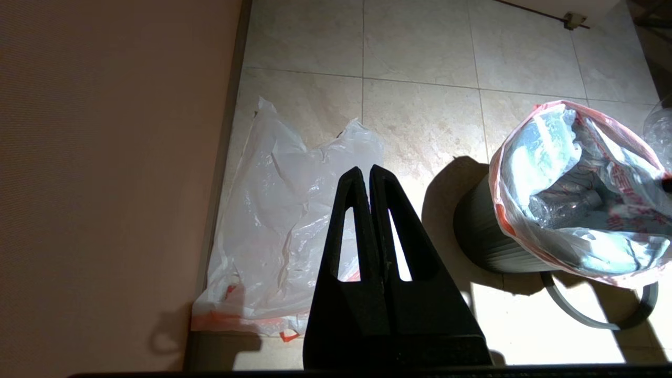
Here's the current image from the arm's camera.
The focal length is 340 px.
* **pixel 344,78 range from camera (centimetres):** 85
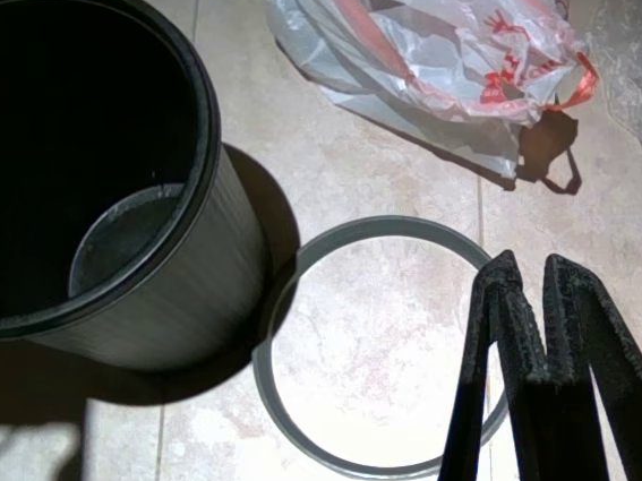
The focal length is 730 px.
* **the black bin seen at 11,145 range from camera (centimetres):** 65
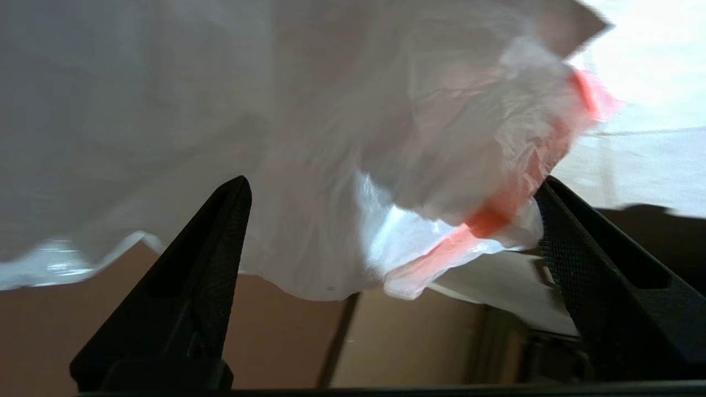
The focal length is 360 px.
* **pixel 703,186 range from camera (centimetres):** 27
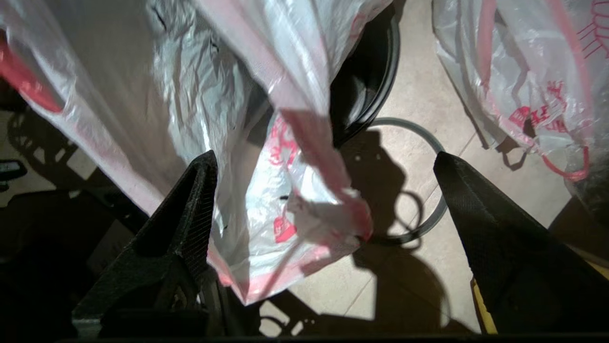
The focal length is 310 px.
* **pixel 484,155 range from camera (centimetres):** 59
